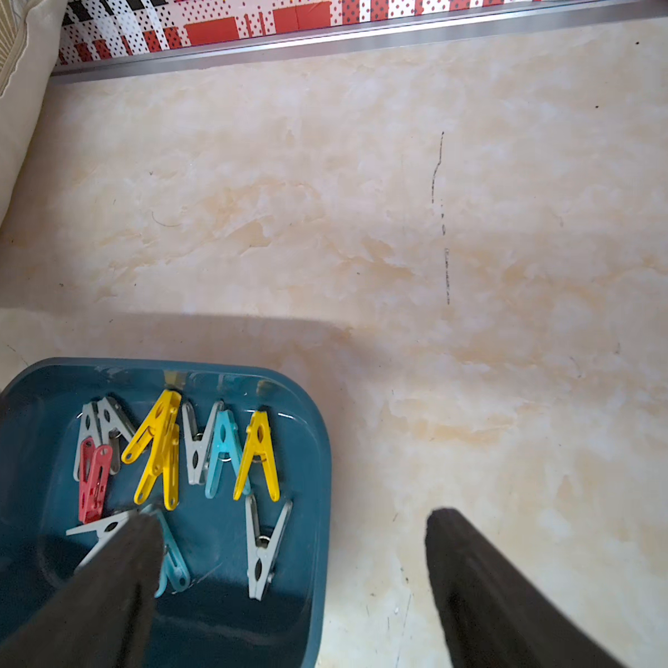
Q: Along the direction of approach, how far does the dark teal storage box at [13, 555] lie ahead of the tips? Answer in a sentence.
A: The axial distance from the jaws to the dark teal storage box is 106 mm.
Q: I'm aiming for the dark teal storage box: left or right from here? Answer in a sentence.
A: To grasp the dark teal storage box, the jaws have to slide left.
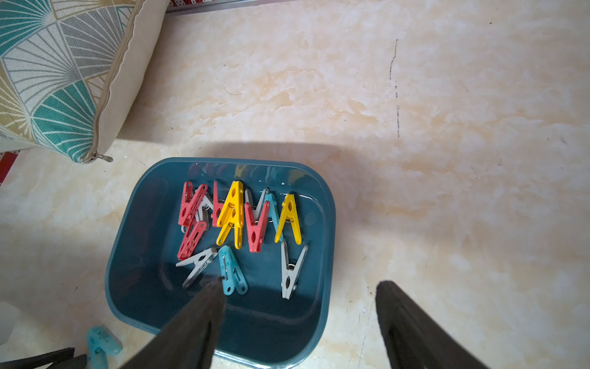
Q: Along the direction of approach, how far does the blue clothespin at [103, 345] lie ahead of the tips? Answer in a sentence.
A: The axial distance from the jaws to the blue clothespin at [103, 345] is 85 mm.
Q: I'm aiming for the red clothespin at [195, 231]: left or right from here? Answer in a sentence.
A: To grasp the red clothespin at [195, 231], the jaws have to slide left.
